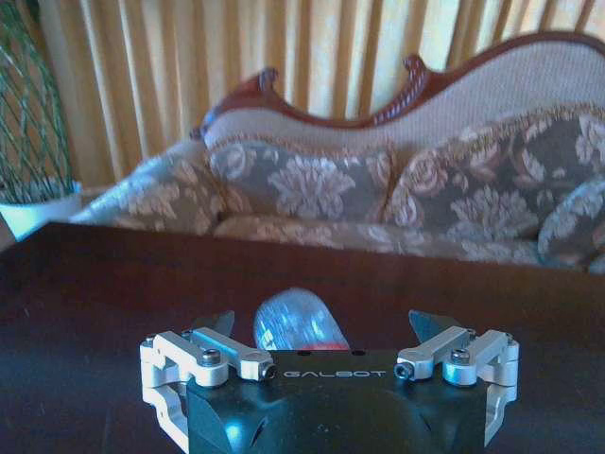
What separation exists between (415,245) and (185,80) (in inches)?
61.54

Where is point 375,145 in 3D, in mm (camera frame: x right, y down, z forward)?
(270, -329, 1424)

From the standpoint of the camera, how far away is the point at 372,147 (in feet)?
4.64

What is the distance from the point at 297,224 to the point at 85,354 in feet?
3.54

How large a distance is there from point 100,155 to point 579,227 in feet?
7.92

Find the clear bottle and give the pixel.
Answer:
(295, 321)

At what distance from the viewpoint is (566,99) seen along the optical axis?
131.1 centimetres

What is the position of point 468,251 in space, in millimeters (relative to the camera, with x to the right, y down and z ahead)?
(556, 68, 1266)

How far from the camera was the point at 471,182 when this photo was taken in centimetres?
129.6

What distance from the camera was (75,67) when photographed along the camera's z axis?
6.712 ft

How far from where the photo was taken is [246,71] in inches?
78.37

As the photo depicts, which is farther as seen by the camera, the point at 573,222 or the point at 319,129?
the point at 319,129

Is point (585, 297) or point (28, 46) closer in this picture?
point (585, 297)

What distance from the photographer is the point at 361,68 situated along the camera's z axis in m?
1.93

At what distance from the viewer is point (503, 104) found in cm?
137.7

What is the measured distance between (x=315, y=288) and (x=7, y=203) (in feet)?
5.90

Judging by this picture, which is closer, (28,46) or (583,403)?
(583,403)

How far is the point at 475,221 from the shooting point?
130.8 cm
